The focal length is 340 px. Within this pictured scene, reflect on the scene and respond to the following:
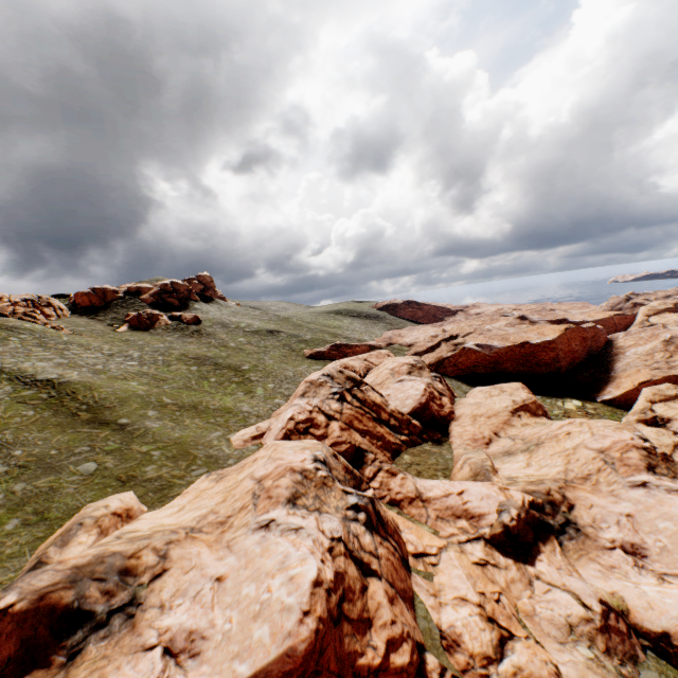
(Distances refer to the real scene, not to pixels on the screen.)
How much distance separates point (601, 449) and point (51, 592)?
37.4 metres

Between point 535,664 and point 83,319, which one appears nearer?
point 535,664

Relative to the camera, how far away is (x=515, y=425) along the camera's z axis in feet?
131

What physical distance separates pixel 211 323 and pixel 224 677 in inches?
2460

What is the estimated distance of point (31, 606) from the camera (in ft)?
45.0

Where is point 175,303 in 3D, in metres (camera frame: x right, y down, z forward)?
(-34.31, -7.44, 71.06)

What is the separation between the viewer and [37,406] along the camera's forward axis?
3134 centimetres

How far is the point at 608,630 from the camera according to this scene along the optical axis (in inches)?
707

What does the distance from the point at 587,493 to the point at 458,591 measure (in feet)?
48.8

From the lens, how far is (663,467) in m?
26.1

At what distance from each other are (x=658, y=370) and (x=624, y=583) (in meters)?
45.8

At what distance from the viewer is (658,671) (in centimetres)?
1695

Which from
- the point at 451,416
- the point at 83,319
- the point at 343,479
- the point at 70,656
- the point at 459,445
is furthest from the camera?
the point at 83,319

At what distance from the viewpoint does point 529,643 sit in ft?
55.9

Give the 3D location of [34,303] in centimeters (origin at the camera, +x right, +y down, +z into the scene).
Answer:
(-5068, -591, 5641)

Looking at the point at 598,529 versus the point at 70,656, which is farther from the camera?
the point at 598,529

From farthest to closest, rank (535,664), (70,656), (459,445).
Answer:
(459,445), (535,664), (70,656)

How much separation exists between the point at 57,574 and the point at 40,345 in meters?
39.4

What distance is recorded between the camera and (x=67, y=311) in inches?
2447

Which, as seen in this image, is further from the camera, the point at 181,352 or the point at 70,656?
the point at 181,352

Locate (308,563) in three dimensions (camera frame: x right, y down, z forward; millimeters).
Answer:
(-1254, 9305, 14078)

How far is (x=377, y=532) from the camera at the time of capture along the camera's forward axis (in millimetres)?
19250

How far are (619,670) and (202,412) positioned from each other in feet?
117
